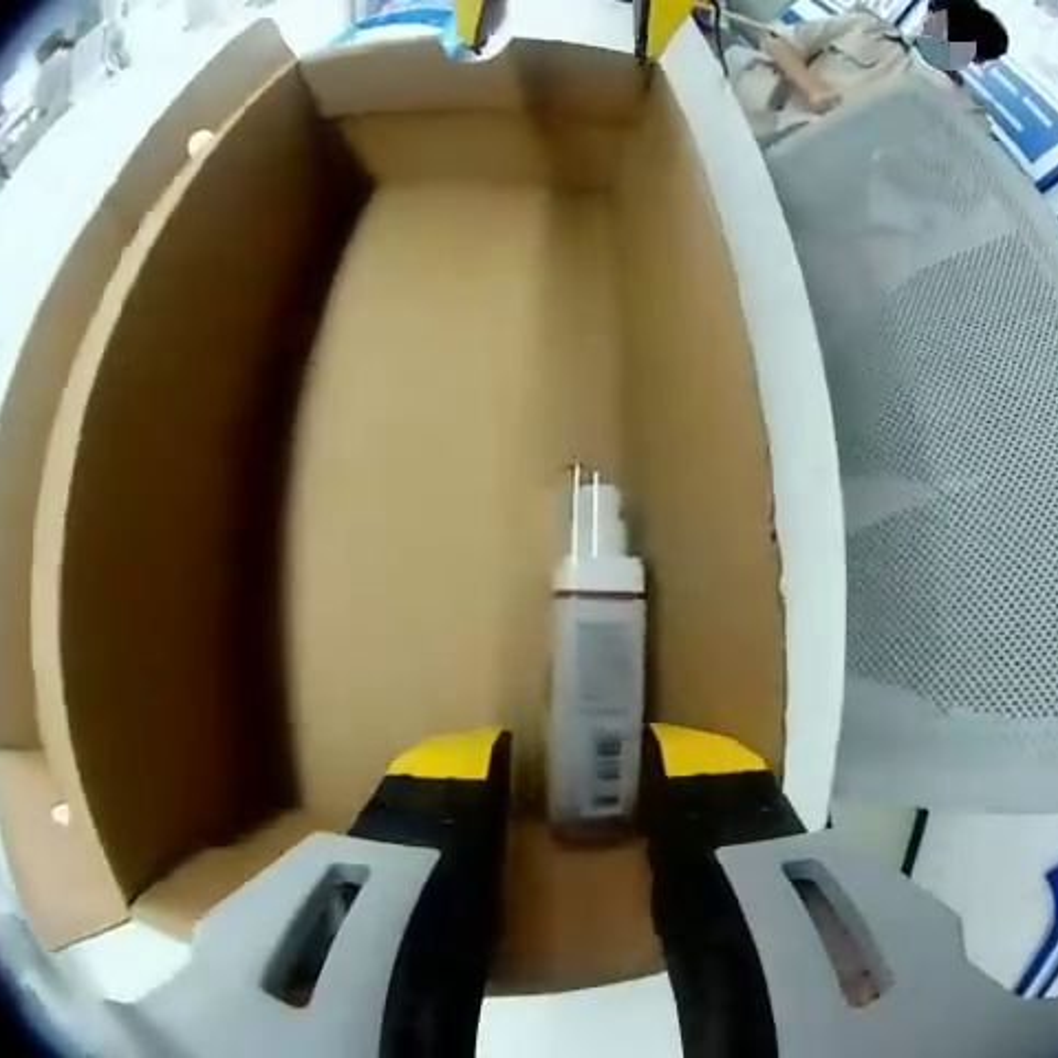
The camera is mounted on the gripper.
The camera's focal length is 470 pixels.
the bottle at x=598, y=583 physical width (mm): 26
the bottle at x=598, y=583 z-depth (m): 0.135
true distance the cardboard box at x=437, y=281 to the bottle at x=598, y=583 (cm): 14.1
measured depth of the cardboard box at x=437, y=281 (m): 0.171
